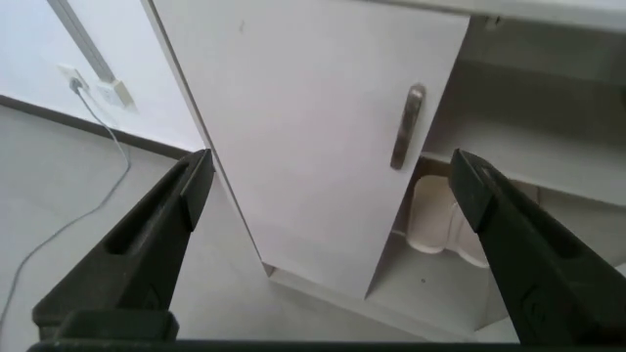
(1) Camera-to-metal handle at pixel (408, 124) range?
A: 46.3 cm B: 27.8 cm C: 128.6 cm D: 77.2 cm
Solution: B: 27.8 cm
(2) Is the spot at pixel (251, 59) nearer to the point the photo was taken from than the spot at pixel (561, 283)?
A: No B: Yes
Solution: A: No
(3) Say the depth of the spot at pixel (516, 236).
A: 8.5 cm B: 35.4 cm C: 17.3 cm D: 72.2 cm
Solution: A: 8.5 cm
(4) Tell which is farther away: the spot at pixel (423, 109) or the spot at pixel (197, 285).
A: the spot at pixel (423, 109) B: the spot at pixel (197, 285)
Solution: B: the spot at pixel (197, 285)
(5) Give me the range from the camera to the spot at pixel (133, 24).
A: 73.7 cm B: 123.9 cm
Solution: A: 73.7 cm
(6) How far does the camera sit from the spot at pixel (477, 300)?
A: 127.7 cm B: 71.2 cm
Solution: B: 71.2 cm
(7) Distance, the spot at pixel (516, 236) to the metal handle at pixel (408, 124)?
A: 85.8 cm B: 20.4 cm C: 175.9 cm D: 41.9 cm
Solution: B: 20.4 cm
